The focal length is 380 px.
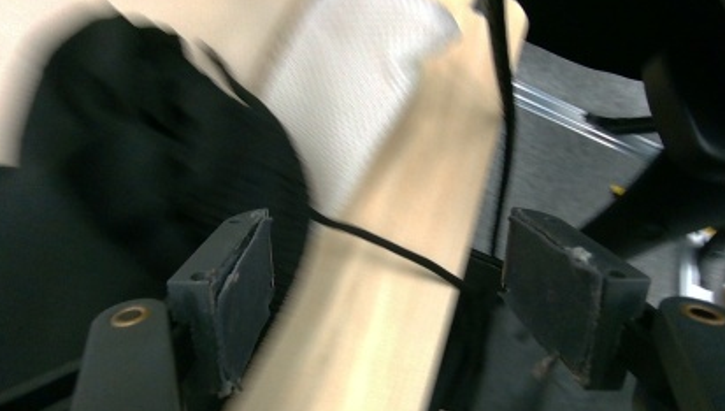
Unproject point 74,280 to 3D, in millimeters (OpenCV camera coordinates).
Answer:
(-150, 39, 196)

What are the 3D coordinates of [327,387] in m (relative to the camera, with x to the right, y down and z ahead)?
(-0.019, 0.100, 0.210)

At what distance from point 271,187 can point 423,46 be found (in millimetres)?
123

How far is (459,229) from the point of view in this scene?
0.856 ft

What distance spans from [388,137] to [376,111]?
3.9 cm

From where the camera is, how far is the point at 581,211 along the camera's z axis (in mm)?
944

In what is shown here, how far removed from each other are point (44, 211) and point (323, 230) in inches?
5.92

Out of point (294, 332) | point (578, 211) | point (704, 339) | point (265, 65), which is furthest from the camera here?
point (578, 211)

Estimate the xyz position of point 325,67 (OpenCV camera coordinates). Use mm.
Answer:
(-24, -88, 243)

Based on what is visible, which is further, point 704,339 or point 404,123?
point 404,123

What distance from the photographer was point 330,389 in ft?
0.69

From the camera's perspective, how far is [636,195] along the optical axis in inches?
13.22

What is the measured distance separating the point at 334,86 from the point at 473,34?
0.16m

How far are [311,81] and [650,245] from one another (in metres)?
0.33

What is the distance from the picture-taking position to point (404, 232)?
25.2cm

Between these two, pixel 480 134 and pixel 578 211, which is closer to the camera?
pixel 480 134

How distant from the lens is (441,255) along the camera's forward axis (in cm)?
25.1

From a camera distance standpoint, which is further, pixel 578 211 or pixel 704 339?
pixel 578 211

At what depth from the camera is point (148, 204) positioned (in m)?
0.21

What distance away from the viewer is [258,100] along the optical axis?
0.26 meters

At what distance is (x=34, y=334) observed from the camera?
0.18m

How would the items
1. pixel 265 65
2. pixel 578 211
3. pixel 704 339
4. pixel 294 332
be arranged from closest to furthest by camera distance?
pixel 704 339
pixel 294 332
pixel 265 65
pixel 578 211

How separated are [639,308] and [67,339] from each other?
9.24 inches
